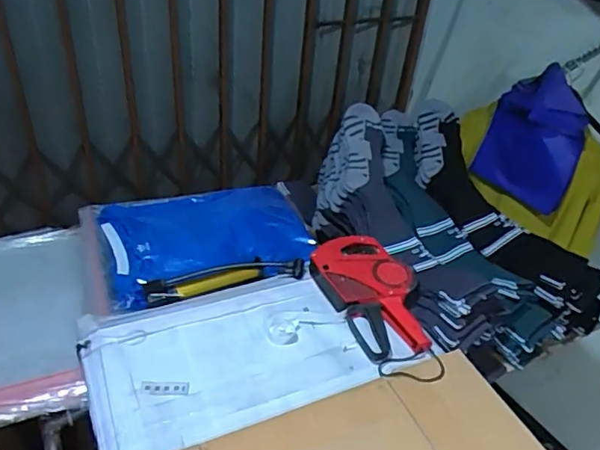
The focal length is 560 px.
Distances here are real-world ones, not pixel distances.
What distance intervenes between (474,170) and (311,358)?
3.174 feet

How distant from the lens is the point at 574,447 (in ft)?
5.628

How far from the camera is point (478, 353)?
94.9 cm

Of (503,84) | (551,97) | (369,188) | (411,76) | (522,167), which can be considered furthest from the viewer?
(411,76)

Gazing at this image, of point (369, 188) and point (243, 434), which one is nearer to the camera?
point (243, 434)

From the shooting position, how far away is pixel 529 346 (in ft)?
2.957

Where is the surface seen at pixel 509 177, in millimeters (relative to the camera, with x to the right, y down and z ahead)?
(568, -128, 1499)

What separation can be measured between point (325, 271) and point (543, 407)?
128.2cm

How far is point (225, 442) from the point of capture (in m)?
0.651

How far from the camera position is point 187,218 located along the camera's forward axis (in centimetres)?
101.8

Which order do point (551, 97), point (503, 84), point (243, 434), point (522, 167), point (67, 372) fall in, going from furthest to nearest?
point (503, 84) → point (522, 167) → point (551, 97) → point (67, 372) → point (243, 434)

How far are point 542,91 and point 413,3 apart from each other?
0.930 metres

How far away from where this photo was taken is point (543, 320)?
946 millimetres

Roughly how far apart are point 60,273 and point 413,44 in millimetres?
1661

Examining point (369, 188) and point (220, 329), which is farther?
point (369, 188)

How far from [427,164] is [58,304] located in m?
0.743

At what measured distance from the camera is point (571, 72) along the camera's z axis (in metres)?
1.386

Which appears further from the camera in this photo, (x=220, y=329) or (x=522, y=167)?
(x=522, y=167)

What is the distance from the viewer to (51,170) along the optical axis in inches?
68.91

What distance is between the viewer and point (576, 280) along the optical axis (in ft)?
3.297

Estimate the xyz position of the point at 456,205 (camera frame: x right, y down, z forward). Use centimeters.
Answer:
(31.7, -3.9, 112.5)

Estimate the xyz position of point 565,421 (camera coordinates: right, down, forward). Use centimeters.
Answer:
(82.8, 61.4, 172.9)

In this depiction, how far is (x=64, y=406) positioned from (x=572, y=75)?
1.357 m
